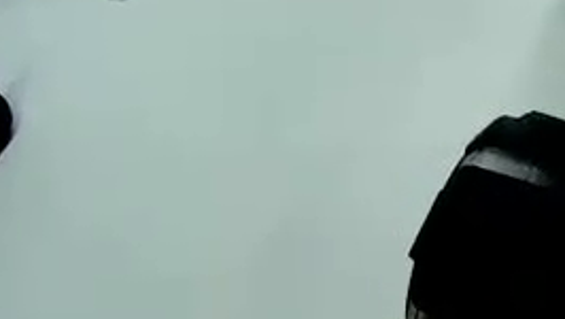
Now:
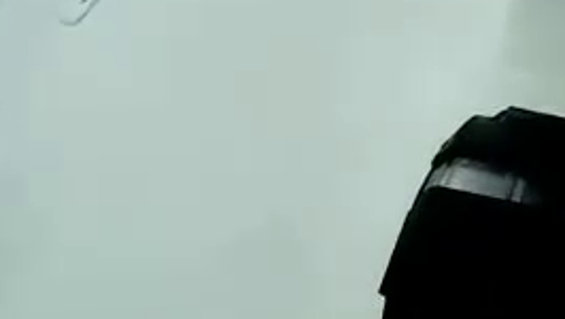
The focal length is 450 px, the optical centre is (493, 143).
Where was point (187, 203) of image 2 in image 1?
[222, 172]
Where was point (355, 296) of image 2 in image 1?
[372, 269]
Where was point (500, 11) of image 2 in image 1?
[530, 24]
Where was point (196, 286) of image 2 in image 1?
[222, 247]
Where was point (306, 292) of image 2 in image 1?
[327, 261]
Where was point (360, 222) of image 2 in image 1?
[383, 202]
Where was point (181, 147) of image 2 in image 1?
[221, 121]
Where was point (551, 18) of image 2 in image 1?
out of view
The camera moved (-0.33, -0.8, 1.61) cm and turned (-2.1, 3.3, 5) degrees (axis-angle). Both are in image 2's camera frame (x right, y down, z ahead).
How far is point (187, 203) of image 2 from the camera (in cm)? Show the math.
Same point in image 1: (222, 172)
Lens distortion: too large to triangulate
Depth by eye ≈ 17.5 cm
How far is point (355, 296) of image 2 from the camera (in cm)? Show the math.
Same point in image 1: (372, 269)
Lens distortion: too large to triangulate
Depth by eye ≈ 15.7 cm
